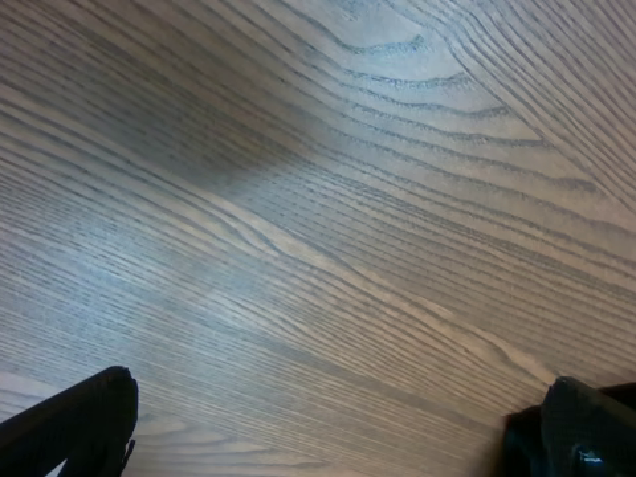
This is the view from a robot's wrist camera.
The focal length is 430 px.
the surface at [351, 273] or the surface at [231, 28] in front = surface at [231, 28]
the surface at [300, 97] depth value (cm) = 21.0
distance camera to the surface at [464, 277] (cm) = 27.4
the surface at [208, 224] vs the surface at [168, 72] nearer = surface at [168, 72]
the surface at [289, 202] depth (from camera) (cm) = 23.5
